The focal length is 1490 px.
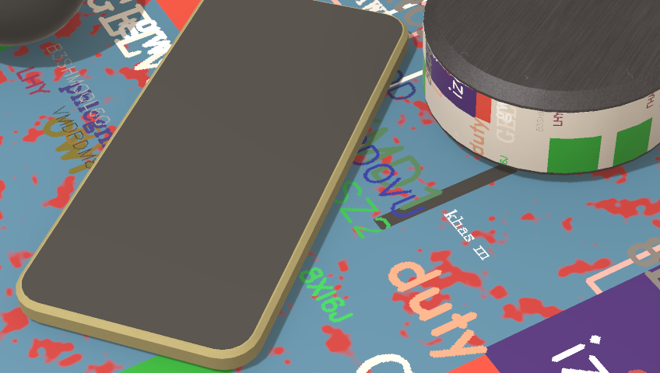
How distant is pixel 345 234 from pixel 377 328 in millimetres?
38

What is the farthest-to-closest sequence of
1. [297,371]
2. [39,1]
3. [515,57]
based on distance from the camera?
[39,1] > [515,57] > [297,371]

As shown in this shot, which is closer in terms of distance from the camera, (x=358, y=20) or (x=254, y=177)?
(x=254, y=177)

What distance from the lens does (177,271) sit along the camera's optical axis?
1.407 feet

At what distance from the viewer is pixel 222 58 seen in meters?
0.494

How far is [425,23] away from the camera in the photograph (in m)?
0.467

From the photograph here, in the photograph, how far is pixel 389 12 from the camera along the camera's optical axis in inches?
20.52

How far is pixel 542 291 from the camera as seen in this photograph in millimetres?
429

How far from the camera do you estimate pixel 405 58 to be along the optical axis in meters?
0.503

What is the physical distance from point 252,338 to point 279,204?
0.051 meters

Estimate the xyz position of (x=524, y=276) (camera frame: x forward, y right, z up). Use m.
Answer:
(0.433, 0.057, -0.026)

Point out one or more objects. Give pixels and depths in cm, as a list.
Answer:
- phone (217, 180): 45.4 cm

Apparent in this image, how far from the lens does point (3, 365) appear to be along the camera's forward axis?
1.370 feet

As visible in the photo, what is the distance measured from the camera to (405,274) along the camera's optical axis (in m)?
0.435

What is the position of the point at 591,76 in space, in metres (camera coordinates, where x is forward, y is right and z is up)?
(0.441, 0.077, 0.033)

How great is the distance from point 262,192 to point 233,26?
0.081 metres

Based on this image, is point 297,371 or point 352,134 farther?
point 352,134

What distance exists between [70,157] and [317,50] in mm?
89
